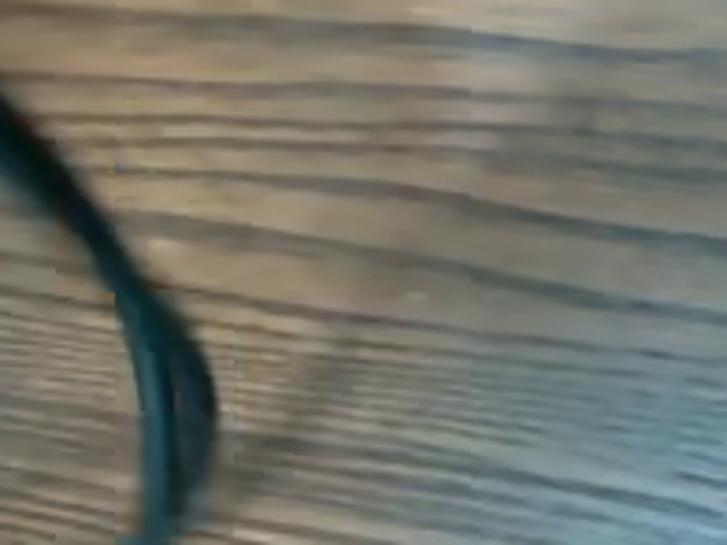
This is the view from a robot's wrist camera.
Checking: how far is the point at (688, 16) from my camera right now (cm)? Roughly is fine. That's 14 cm.
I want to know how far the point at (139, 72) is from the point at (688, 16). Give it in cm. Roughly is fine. Looks like 8 cm.
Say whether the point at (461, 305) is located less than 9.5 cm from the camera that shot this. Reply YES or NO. NO
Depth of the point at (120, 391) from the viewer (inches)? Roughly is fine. Estimated at 8 in.
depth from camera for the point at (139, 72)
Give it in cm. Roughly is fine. Depth: 18 cm.
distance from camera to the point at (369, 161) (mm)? About 164 mm.
